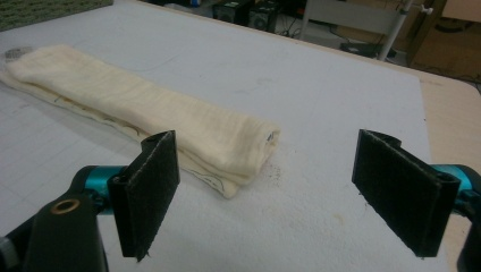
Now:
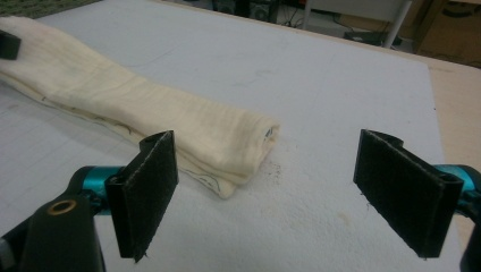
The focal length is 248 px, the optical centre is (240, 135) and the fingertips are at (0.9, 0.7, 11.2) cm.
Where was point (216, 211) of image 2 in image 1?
[220, 209]
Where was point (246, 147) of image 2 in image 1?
[249, 150]
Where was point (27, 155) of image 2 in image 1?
[40, 153]
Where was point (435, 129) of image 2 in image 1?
[425, 139]
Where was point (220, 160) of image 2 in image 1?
[224, 162]
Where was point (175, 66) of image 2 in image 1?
[179, 72]
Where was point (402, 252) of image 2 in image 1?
[392, 250]
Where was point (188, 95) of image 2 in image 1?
[194, 100]
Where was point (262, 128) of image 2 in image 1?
[264, 133]
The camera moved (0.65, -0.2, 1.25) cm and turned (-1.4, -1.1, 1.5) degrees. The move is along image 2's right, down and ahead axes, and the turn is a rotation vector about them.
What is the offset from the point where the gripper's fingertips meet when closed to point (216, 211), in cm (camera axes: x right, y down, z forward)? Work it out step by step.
Same point in image 1: (220, 209)
Lens distortion: small
Without the rotation = (220, 209) rotated by (1.4, 1.1, -1.5) degrees = (227, 203)
Parallax in x = 227 - 216 = 11 px
Pixels from centre = 227 - 240 = -13 px
Depth = (focal length × move right - pixels from centre × move ahead) / parallax = (248 × 0.65 - (-13) × 1.25) / 11 = (161.2 - (-16.25)) / 11 = 177.45 / 11 = 16.1 cm
Right of the camera = (x - centre x) × depth / focal length = (216 - 240) × 16.1 / 248 = -1.6 cm
Down from the camera = (y - centre y) × depth / focal length = (211 - 135) × 16.1 / 248 = 4.9 cm
From the fingertips = (right, down, depth) - fingertips = (-1.6, 4.9, 16.1) - (0.9, 0.7, 11.2) = (-2.5, 4.2, 4.9) cm
Is that point where the fingertips would close? no
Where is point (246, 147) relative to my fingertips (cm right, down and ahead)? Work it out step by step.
Same point in image 1: (249, 150)
Lens distortion: small
Without the rotation = (249, 150) rotated by (1.4, 1.1, -1.5) degrees = (254, 144)
Parallax in x = 254 - 246 = 8 px, too small to triangulate
Depth by eye ≈ 17.6 cm
Right of the camera = (x - centre x) × depth / focal length = (246 - 240) × 17.6 / 248 = 0.4 cm
Down from the camera = (y - centre y) × depth / focal length = (147 - 135) × 17.6 / 248 = 0.9 cm
From the fingertips = (right, down, depth) - fingertips = (0.4, 0.9, 17.6) - (0.9, 0.7, 11.2) = (-0.5, 0.2, 6.4) cm
Is that point where the fingertips would close? no
